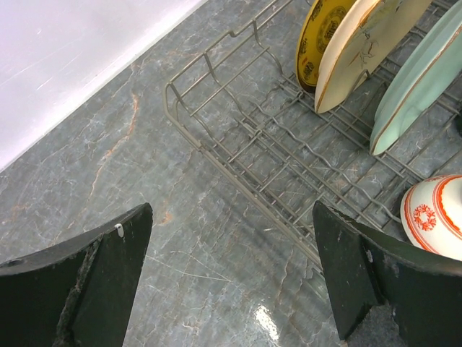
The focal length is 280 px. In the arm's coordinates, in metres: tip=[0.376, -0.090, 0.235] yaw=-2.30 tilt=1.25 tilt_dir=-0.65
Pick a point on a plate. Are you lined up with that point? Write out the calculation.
Plate: at (374, 25)
Where the gripper would land if lowered vertically: (273, 251)
Offset right in the picture ≈ 0.132 m
Offset up in the picture ≈ 0.226 m
Picture right, in the arm's axes = (cos(yaw), sin(yaw)) = (cos(-2.30), sin(-2.30)) = (-0.666, -0.746)
Picture up, in the arm's axes = (-sin(yaw), cos(yaw)) = (0.746, -0.666)
Move = offset right · picture right + offset up · picture up = 0.132 · (-0.666, -0.746) + 0.226 · (0.746, -0.666) = (0.081, -0.249) m
Target = tip + move = (0.376, -0.090) + (0.081, -0.249) = (0.457, -0.339) m
Distance to move = √(0.081² + (-0.249)²) = 0.262 m
Lined up (within 0.02 m)? 0.262 ≥ 0.02, so no
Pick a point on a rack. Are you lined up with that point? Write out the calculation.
Rack: at (236, 101)
Where the gripper would land if lowered vertically: (273, 251)
Offset right in the picture ≈ -0.042 m
Offset up in the picture ≈ 0.216 m
Picture right, in the arm's axes = (cos(yaw), sin(yaw)) = (cos(-2.30), sin(-2.30)) = (-0.666, -0.746)
Picture up, in the arm's axes = (-sin(yaw), cos(yaw)) = (0.746, -0.666)
Move = offset right · picture right + offset up · picture up = -0.042 · (-0.666, -0.746) + 0.216 · (0.746, -0.666) = (0.189, -0.113) m
Target = tip + move = (0.376, -0.090) + (0.189, -0.113) = (0.565, -0.203) m
Distance to move = √(0.189² + (-0.113)²) = 0.220 m
Lined up (within 0.02 m)? 0.220 ≥ 0.02, so no
